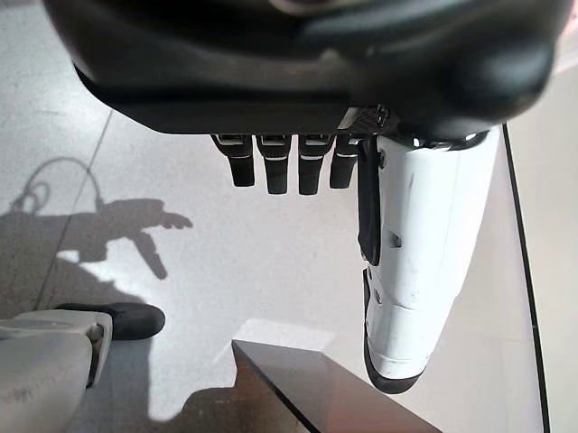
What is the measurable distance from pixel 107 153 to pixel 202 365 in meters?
0.413

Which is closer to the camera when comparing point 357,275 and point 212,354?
point 212,354

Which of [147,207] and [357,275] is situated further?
[357,275]

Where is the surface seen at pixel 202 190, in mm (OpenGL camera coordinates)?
(-197, 46, -604)

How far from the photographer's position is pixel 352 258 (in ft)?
2.758

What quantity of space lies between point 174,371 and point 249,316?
16.4 cm

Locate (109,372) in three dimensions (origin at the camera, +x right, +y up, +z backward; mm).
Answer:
(-286, -241, -441)

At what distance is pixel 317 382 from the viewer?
1.601 feet

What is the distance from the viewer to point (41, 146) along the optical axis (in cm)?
46.2

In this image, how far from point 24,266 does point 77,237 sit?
7.3 centimetres

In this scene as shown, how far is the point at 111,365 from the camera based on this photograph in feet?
1.457

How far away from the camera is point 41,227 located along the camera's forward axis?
440 millimetres

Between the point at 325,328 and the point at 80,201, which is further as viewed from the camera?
the point at 325,328

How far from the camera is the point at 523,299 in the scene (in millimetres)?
1231

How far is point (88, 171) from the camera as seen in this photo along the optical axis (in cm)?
49.2

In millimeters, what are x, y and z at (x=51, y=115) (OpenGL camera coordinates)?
(-408, 162, -480)

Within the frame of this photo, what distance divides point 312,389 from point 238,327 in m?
0.199

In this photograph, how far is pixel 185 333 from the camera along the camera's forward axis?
1.703ft

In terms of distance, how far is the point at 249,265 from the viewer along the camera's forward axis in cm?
63.0

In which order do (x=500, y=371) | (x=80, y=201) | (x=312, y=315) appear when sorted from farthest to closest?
(x=500, y=371), (x=312, y=315), (x=80, y=201)

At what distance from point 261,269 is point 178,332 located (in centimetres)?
20.5

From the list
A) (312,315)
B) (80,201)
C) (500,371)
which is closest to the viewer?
(80,201)

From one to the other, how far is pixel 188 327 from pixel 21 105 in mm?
454
